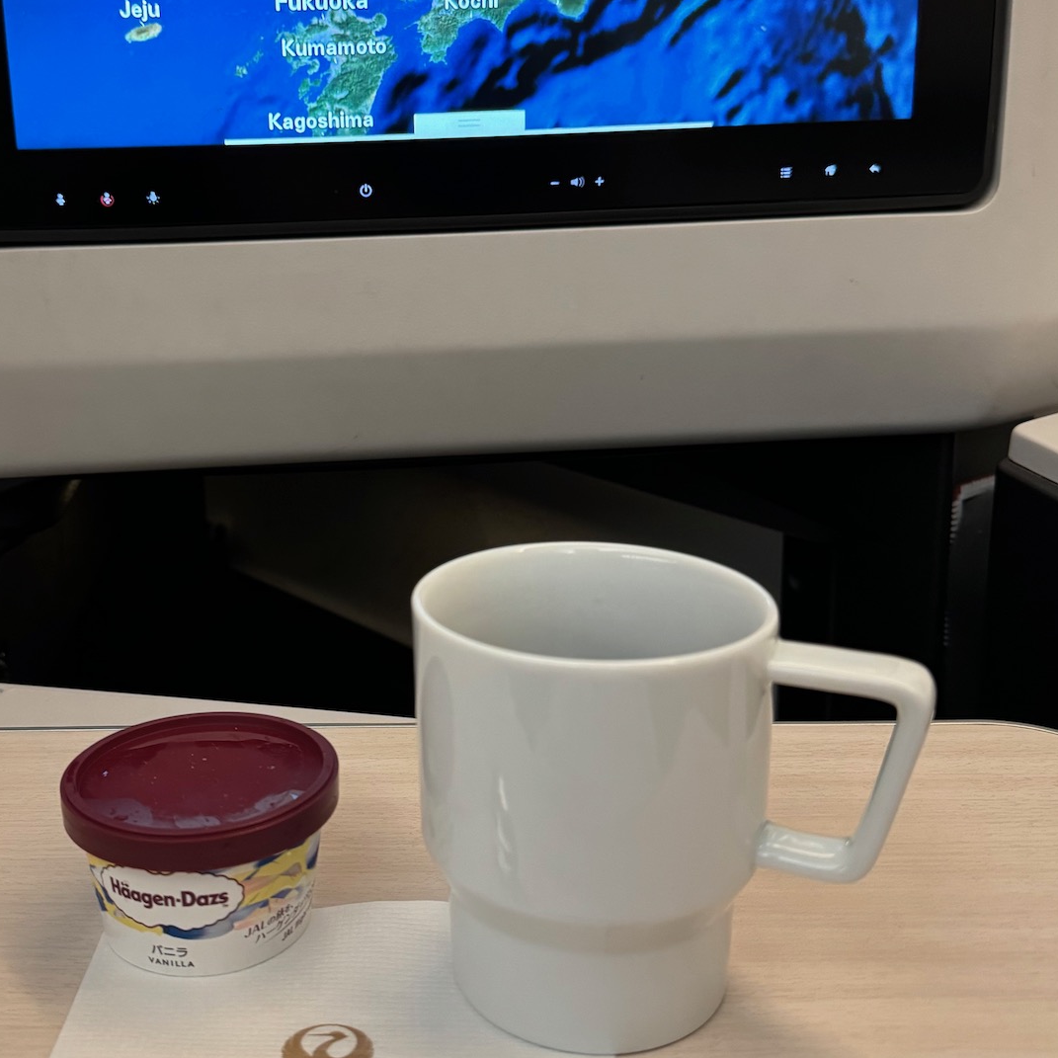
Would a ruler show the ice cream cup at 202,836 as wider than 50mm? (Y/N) Y.
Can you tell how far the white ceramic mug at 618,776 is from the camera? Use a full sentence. The white ceramic mug at 618,776 lies at roughly 423mm from the camera.
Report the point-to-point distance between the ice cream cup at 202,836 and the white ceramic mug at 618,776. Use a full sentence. The estimated distance from the white ceramic mug at 618,776 to the ice cream cup at 202,836 is 107mm.
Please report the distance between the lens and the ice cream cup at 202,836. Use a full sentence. The camera depth at the ice cream cup at 202,836 is 468mm.
